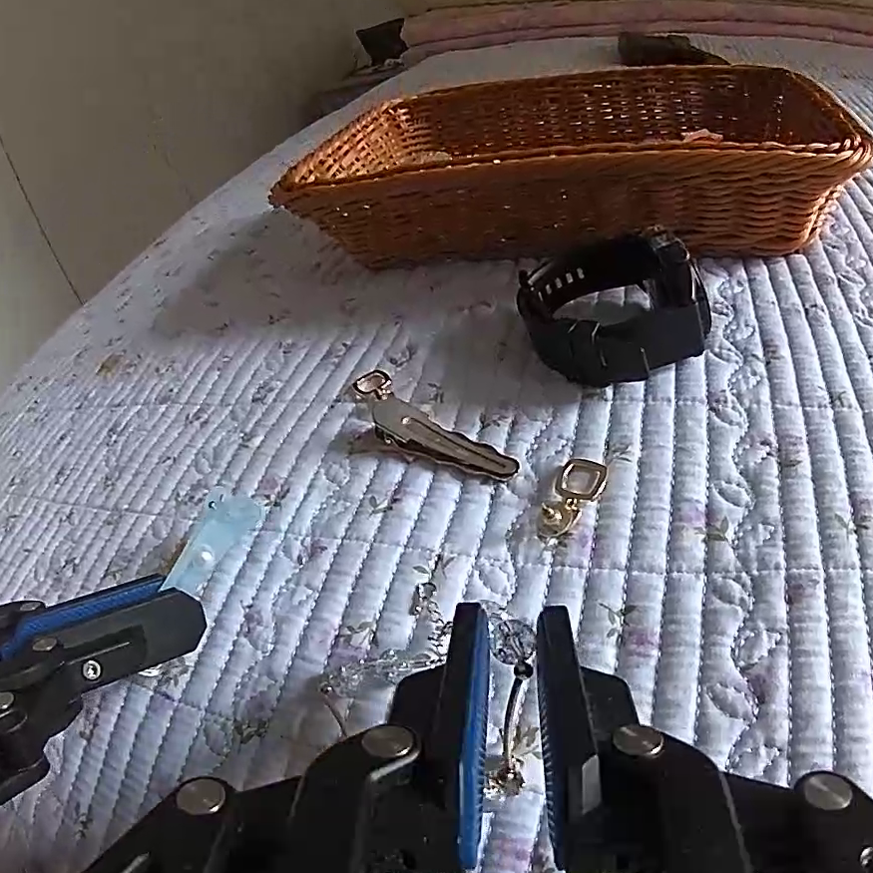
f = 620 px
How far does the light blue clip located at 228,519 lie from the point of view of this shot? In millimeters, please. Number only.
183
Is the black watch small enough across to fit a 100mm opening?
yes
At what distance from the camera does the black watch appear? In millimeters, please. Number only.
203
